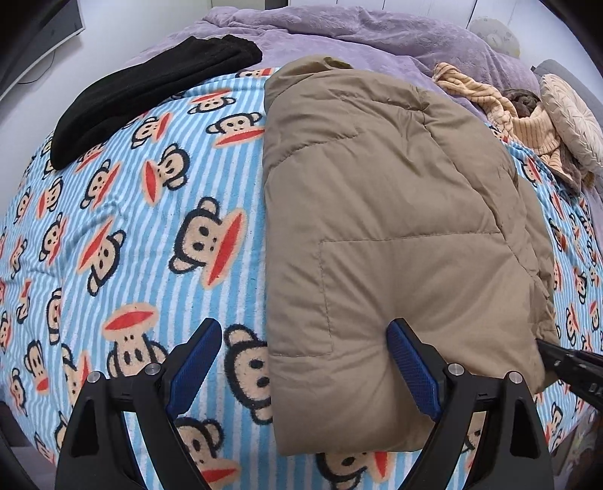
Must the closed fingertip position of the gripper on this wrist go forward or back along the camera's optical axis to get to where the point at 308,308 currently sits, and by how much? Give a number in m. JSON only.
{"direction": "back", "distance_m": 0.022}

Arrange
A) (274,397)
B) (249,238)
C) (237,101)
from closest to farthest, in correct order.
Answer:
1. (274,397)
2. (249,238)
3. (237,101)

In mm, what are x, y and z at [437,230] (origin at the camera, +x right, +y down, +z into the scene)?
(71, -14, 108)

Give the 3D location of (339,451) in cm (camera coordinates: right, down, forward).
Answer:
(1.9, 10.1, 8.9)

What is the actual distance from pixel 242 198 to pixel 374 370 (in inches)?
7.63

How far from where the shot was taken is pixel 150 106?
0.28 metres

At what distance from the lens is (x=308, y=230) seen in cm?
11.9

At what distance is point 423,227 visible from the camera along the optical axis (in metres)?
0.11

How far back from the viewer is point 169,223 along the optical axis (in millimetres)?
205

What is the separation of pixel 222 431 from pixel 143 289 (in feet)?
0.47

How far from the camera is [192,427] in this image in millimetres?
138

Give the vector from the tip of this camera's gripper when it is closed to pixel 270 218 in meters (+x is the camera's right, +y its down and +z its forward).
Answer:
(-0.020, -0.059, 0.013)

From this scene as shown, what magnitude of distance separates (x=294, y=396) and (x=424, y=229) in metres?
0.11

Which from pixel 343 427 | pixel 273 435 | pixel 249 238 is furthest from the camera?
pixel 249 238

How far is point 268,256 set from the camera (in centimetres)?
13.8

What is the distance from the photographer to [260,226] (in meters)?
0.21

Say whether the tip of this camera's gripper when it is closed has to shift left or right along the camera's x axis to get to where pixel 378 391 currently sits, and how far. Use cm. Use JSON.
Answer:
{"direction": "right", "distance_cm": 3.4}

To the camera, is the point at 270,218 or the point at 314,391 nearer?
the point at 314,391

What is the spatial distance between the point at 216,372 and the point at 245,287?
7.5 cm

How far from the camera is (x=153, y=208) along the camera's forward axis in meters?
0.21

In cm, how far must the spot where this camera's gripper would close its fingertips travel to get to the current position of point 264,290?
6.7

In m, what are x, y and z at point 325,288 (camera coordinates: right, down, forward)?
(0.010, 0.014, 0.108)

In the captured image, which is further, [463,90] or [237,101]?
[463,90]

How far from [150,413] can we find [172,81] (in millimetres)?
474

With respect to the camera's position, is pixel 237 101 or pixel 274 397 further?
pixel 237 101

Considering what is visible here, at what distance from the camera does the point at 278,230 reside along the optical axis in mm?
133

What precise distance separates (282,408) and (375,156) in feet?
0.49
